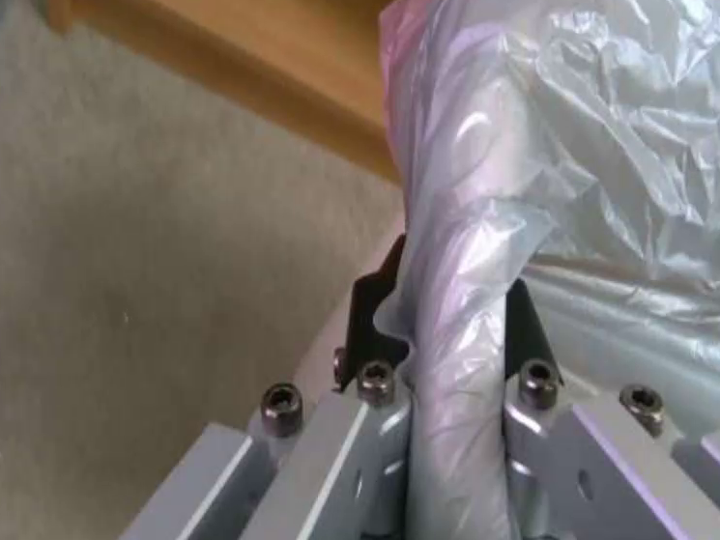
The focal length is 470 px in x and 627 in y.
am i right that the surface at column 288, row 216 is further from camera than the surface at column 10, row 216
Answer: yes
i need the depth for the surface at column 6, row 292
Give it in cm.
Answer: 32.7 cm
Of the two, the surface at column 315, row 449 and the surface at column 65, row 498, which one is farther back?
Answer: the surface at column 65, row 498
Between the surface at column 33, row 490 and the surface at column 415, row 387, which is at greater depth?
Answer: the surface at column 33, row 490
